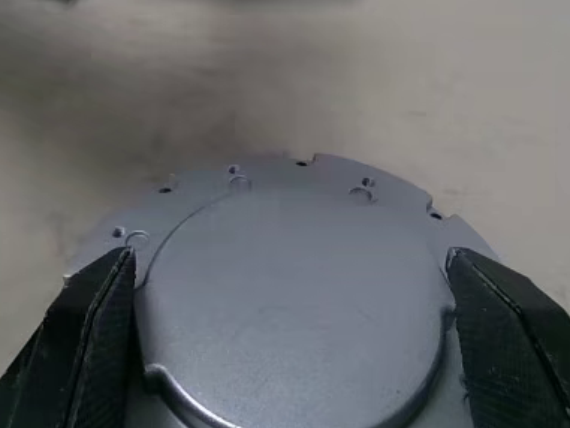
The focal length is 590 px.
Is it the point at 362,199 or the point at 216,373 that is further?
the point at 362,199

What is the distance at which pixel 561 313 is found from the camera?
0.084m

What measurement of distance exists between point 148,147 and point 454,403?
123mm

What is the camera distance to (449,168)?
0.183 meters

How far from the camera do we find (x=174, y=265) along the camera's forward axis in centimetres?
10.6

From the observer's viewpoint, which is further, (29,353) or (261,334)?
(261,334)

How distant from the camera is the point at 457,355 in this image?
0.101 metres

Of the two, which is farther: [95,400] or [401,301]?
[401,301]

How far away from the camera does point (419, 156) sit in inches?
7.32

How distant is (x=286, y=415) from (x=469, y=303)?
0.114ft

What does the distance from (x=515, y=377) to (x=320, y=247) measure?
4.0 cm

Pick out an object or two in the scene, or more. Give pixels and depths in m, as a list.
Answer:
- motor housing (287, 347): 0.095 m

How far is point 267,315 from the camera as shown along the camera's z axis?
0.099 m

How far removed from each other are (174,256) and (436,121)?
0.392 ft

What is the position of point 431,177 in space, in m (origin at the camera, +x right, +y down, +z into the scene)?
(0.043, -0.011, 0.180)

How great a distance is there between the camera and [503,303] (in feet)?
0.288

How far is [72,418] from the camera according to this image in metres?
0.066

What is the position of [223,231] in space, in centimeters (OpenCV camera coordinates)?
(-1.2, 0.3, 11.2)
